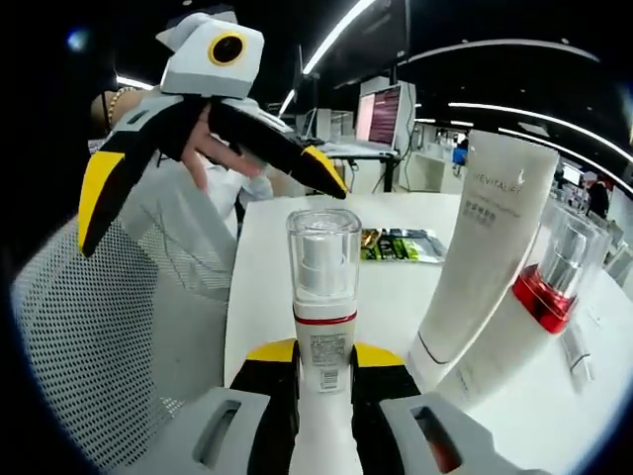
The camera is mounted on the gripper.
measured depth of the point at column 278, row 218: 0.45 m
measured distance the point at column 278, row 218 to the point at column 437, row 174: 3.72 m
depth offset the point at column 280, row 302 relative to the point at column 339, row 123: -4.42 m
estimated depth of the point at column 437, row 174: 3.27 m
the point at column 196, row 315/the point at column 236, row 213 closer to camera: the point at column 196, row 315
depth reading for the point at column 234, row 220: 0.72 m
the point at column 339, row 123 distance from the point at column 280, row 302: 5.48 m
